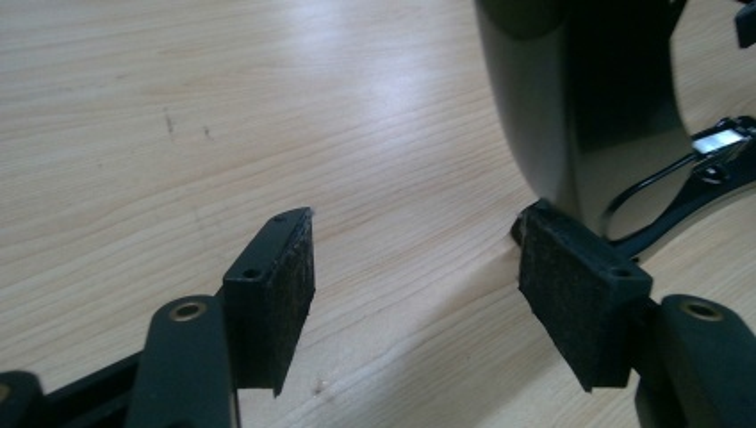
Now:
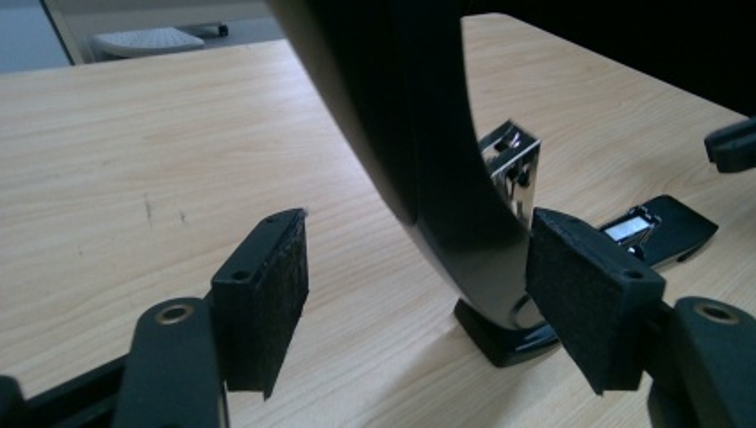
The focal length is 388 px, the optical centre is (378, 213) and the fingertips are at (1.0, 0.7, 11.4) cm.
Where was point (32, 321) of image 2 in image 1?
[54, 232]
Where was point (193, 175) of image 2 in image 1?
[215, 90]
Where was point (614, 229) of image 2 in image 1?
[703, 140]
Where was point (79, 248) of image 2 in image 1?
[98, 161]
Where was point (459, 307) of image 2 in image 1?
[518, 226]
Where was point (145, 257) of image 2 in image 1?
[169, 171]
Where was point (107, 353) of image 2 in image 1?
[136, 265]
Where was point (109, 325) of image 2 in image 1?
[136, 237]
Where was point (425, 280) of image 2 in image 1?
[476, 200]
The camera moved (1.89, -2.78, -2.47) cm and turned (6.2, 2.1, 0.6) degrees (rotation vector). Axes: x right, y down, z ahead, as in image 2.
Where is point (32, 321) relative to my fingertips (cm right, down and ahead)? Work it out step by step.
In image 1: (54, 232)
Lens distortion: small
With the camera's turn undone = (54, 232) rotated by (-6.2, -2.1, -0.6) degrees = (25, 279)
Parallax in y = 279 - 321 = -42 px
Pixels from centre = 279 - 213 = 66 px
Depth = (focal length · move down - pixels from centre · move ahead) / parallax = (388 · (-2.78) - 66 · (-2.47)) / (-42) = (-1078.64 - (-163.02)) / (-42) = -915.62 / (-42) = 21.8 cm
Right of the camera ≈ -19.6 cm
Down from the camera ≈ 6.2 cm
From the fingertips = (right, down, depth) - fingertips = (-19.6, 6.2, 21.8) - (1.0, 0.7, 11.4) = (-20.6, 5.5, 10.4) cm
Between the fingers? no
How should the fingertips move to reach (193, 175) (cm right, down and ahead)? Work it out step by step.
In image 1: (215, 90)
Lens distortion: small
With the camera's turn undone = (215, 90) rotated by (-6.2, -2.1, -0.6) degrees = (202, 135)
Parallax in y = 135 - 175 = -40 px
Pixels from centre = 135 - 213 = -78 px
Depth = (focal length · move down - pixels from centre · move ahead) / parallax = (388 · (-2.78) - (-78) · (-2.47)) / (-40) = (-1078.64 - 192.66) / (-40) = -1271.3 / (-40) = 31.8 cm
Right of the camera = (x - centre x) · depth / focal length = (193 - 378) · 31.8 / 388 = -15.2 cm
Down from the camera = (y - centre y) · depth / focal length = (175 - 213) · 31.8 / 388 = -3.1 cm
From the fingertips = (right, down, depth) - fingertips = (-15.2, -3.1, 31.8) - (1.0, 0.7, 11.4) = (-16.2, -3.8, 20.4) cm
Between the fingers? no
